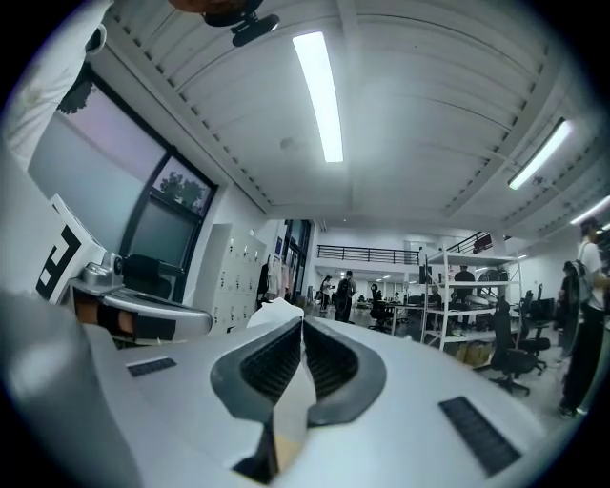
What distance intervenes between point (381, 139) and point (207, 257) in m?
2.558

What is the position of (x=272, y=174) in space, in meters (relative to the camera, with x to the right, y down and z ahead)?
(-0.513, -1.174, 2.207)

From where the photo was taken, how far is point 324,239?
562.9cm

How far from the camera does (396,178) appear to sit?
1793mm

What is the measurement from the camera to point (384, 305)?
317.0 cm

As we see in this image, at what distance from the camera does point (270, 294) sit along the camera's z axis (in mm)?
3068

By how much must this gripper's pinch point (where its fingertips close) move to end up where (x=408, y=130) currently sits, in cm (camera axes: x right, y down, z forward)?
(112.3, -129.2, 98.4)

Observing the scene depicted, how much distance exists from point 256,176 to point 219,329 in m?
2.371

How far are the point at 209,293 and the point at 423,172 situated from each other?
3.202 meters

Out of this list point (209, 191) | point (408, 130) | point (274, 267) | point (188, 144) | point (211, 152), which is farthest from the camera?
point (274, 267)

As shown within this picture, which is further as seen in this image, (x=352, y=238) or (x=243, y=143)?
(x=352, y=238)

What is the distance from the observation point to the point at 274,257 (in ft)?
11.087

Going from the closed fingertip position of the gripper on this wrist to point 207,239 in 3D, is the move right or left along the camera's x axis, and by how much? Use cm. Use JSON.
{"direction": "left", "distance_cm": 130.9}

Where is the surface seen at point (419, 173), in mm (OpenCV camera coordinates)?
(1626, -1015, 1580)

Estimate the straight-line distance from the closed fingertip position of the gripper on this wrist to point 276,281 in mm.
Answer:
3113

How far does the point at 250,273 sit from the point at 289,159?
1752mm

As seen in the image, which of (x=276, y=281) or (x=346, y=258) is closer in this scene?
(x=276, y=281)

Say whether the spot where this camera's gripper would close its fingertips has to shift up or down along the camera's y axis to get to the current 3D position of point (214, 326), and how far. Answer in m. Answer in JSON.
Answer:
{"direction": "down", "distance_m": 0.903}

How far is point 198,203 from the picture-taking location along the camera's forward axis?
189.1 centimetres

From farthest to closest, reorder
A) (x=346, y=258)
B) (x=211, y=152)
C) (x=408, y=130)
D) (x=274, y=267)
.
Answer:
(x=346, y=258)
(x=274, y=267)
(x=211, y=152)
(x=408, y=130)

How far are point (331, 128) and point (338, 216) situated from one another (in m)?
1.767

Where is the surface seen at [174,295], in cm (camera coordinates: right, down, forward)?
(-180.1, 69.5, 157.9)

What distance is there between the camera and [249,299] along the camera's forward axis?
2.093 m

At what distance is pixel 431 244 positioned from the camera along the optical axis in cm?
442.3

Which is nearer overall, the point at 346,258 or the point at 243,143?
the point at 243,143

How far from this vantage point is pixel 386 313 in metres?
3.110

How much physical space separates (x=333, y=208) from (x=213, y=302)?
2458 millimetres
